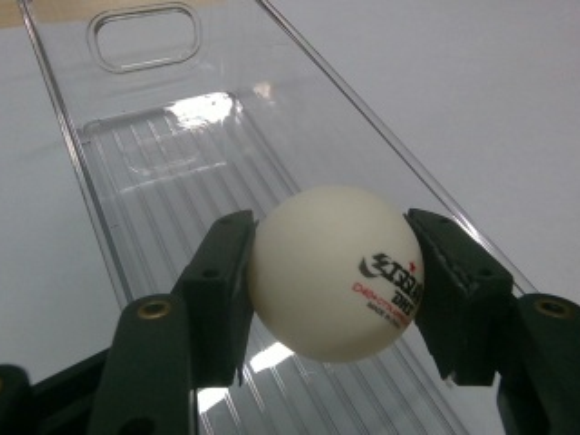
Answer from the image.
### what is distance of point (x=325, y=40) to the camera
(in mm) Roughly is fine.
Approx. 302mm

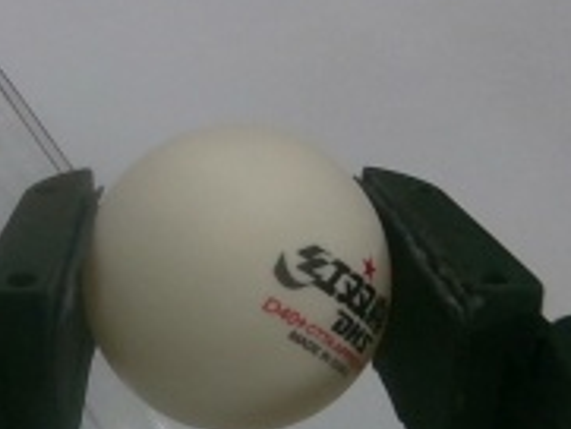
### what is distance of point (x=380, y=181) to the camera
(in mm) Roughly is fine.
Approx. 86mm

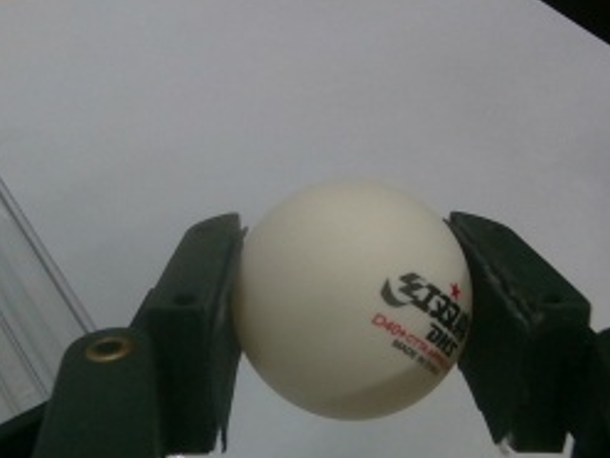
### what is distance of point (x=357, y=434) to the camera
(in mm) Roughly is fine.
Approx. 213mm

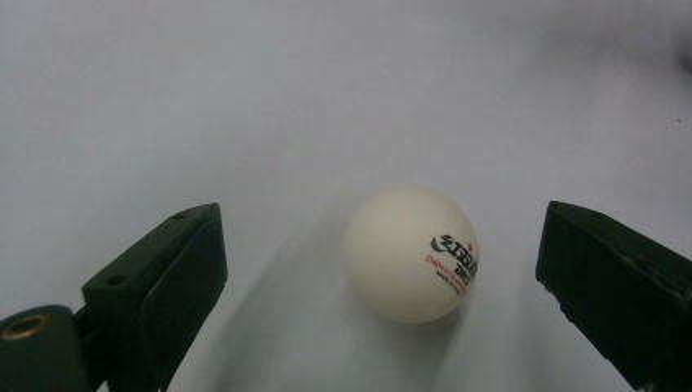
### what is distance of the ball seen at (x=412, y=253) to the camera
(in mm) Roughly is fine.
Approx. 90mm

